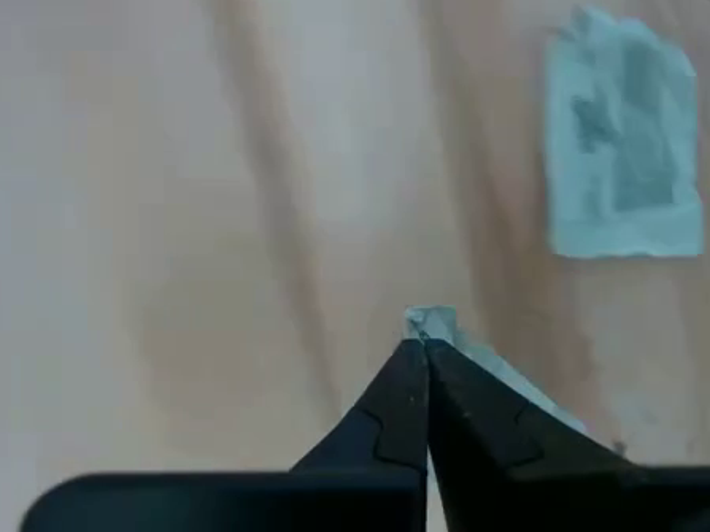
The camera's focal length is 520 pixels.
Depth-wise, of the spot at [420, 424] and the spot at [3, 426], the nearer is the spot at [420, 424].
Checking the spot at [451, 350] against the spot at [289, 169], the one with less depth is the spot at [451, 350].
The distance from the camera to the spot at [299, 219] is 12.8 cm.
Measured from the camera, the spot at [599, 142] is 11.3 cm away.
From the viewpoint of this photo, the spot at [150, 312] is 13.9 cm away.
